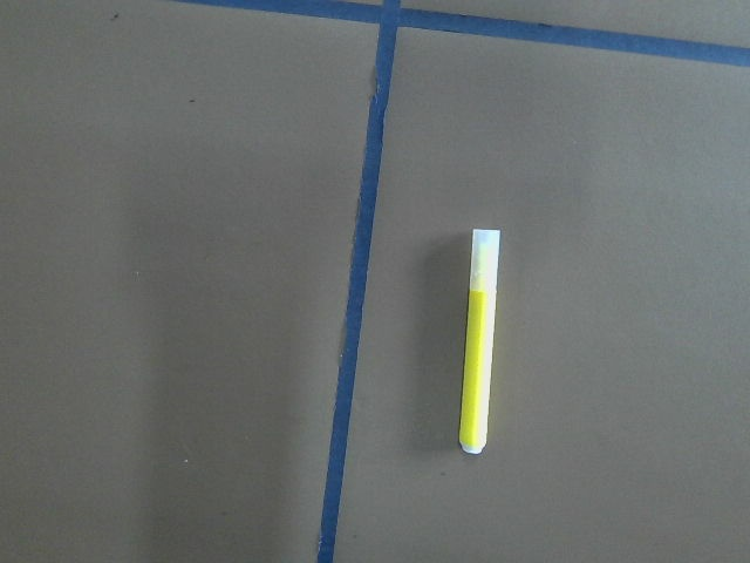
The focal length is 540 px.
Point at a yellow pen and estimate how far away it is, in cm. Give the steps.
Pixel: (485, 241)
Edges: (472, 453), (487, 230)
Size in pixels = √((487 − 472)² + (453 − 230)²) = 224 px
True size ≈ 13.3 cm
Distance from the camera = focal length × true size / size in pixels = 540 × 13.3 / 224 = 32.1 cm
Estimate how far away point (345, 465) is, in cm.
33.4
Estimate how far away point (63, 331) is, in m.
0.329
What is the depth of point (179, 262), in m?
0.324
